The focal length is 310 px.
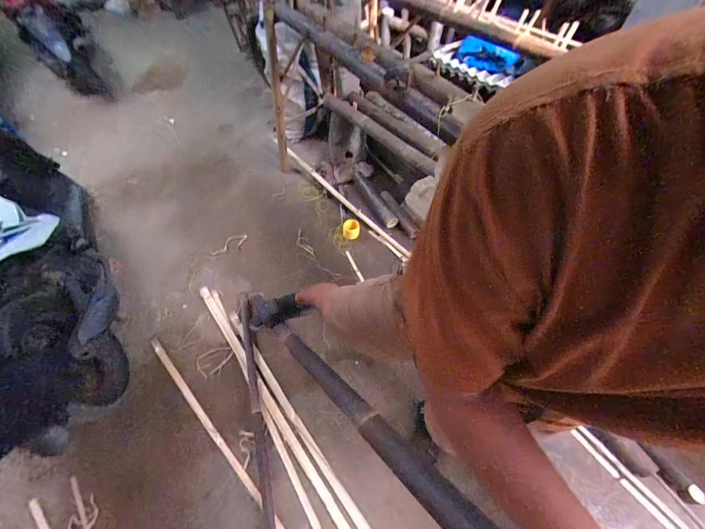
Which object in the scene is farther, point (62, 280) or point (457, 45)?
point (457, 45)

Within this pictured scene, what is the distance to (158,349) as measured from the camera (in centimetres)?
145.9

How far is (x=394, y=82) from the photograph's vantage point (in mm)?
1060

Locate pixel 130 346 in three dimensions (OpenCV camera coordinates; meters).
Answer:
(-0.990, 0.366, 1.401)

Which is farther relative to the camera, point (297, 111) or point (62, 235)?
point (297, 111)

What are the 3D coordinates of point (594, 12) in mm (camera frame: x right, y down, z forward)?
(922, -962, 1198)

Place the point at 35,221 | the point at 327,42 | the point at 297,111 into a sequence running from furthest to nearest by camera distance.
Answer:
the point at 297,111 > the point at 327,42 > the point at 35,221

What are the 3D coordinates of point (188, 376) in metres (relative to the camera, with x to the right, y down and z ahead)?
(-0.730, 0.497, 1.397)

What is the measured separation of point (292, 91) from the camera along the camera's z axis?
216.7 centimetres

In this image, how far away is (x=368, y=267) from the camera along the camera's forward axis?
1.790 m

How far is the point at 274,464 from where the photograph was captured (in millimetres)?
1234

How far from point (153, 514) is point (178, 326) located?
0.736m

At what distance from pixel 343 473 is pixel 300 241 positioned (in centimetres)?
119.9

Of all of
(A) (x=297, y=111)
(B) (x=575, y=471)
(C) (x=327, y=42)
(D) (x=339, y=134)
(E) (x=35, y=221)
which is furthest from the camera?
(A) (x=297, y=111)

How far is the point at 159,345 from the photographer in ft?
4.805

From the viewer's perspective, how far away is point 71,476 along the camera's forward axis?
3.704ft

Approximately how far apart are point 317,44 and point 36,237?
5.046ft

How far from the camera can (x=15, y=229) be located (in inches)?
40.50

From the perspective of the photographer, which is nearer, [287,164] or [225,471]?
[225,471]

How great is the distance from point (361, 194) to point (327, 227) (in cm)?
50.9

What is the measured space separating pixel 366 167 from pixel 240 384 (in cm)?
162.9

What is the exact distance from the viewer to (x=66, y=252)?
1.326m

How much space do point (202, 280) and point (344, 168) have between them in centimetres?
121.6
